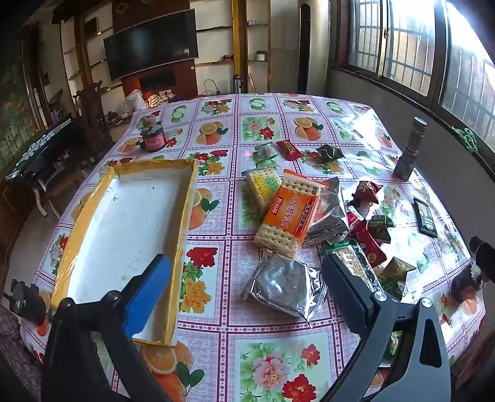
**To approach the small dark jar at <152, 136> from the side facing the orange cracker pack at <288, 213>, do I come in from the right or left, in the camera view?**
Right.

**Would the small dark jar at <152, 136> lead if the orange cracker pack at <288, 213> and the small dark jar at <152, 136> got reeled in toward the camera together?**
No.

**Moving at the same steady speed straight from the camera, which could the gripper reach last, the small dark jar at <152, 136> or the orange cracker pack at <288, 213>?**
The small dark jar.

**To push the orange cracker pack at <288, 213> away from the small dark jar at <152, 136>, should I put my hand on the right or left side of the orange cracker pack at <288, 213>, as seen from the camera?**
Left.

